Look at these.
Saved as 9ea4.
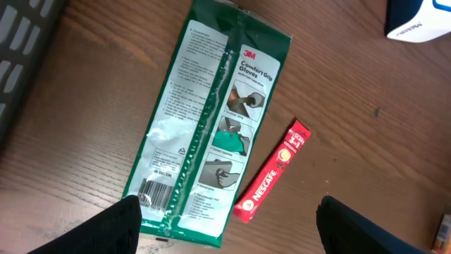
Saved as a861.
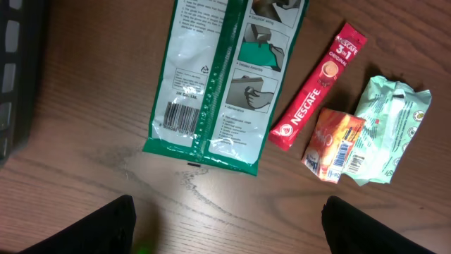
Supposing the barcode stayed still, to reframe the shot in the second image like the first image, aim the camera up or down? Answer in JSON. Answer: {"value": "up"}
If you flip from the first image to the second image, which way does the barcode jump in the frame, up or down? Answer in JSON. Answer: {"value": "up"}
